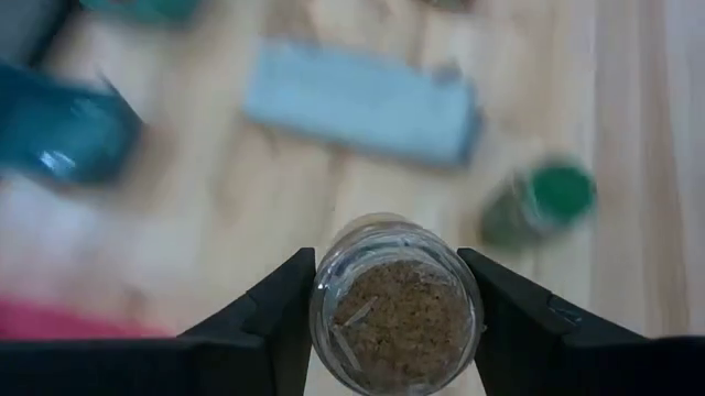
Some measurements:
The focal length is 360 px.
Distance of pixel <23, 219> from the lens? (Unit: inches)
13.6
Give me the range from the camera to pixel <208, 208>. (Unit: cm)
34.1
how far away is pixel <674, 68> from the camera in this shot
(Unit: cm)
36.4
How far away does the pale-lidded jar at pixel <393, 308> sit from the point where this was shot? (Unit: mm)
82
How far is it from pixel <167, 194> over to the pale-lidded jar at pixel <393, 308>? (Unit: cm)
32.9
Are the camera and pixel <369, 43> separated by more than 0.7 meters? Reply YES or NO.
NO.
